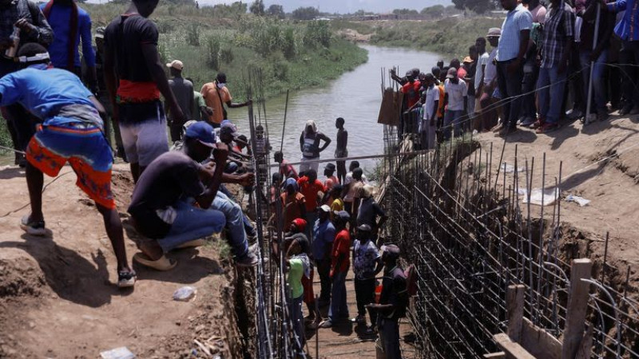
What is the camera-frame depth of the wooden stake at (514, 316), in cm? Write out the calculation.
Opposite edges: (517, 284), (513, 340)
True size parallel to the image plane: about 32.4 cm
Size in the image = sqrt((517 - 513)^2 + (340 - 284)^2) = 56 px
Focal length: about 660 px
Distance from the camera = focal length * true size / size in the image = 660 * 32.4 / 56 = 381.9 cm
